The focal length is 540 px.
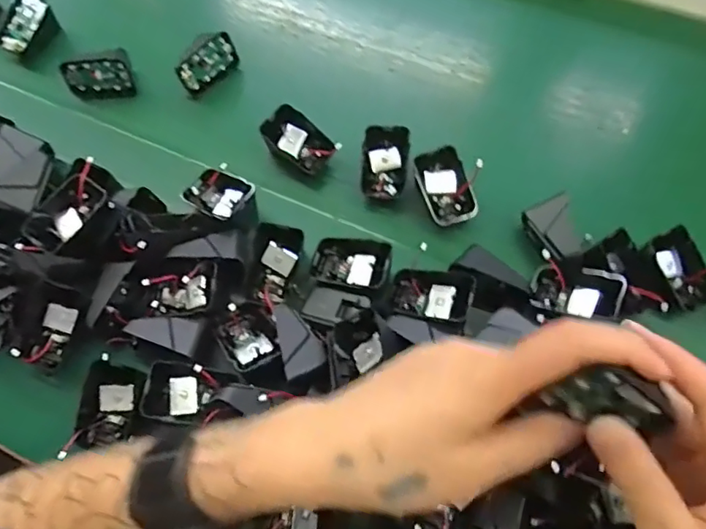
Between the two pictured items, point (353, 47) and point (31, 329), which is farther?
point (353, 47)

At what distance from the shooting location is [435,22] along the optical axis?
1137mm

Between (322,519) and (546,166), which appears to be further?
(546,166)

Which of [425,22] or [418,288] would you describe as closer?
[418,288]

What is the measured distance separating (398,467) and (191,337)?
255mm

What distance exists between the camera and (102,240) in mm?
470

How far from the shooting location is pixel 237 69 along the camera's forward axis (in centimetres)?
59.6

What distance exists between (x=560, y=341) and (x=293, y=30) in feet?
1.73

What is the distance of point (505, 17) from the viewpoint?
1047mm

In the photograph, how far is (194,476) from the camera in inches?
9.87

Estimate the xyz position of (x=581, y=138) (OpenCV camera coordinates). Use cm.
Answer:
(41.2, -22.7, 97.6)

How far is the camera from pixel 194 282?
0.46 m

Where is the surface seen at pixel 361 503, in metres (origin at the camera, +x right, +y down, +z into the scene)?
(0.004, 0.101, 0.228)

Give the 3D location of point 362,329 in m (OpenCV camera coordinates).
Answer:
(0.007, 0.049, 0.405)

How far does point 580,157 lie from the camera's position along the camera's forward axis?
3.241ft

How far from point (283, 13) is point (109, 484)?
547 mm

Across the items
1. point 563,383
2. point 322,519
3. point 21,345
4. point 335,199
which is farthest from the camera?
point 335,199

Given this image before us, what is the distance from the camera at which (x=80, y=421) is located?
420mm

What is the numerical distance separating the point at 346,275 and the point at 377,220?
0.09 m

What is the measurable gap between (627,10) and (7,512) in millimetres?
993

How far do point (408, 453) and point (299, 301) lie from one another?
25.7cm

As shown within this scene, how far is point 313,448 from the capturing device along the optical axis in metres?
0.24

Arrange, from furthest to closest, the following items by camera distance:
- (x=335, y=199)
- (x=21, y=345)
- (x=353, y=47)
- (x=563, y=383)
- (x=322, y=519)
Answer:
(x=353, y=47) → (x=335, y=199) → (x=21, y=345) → (x=322, y=519) → (x=563, y=383)
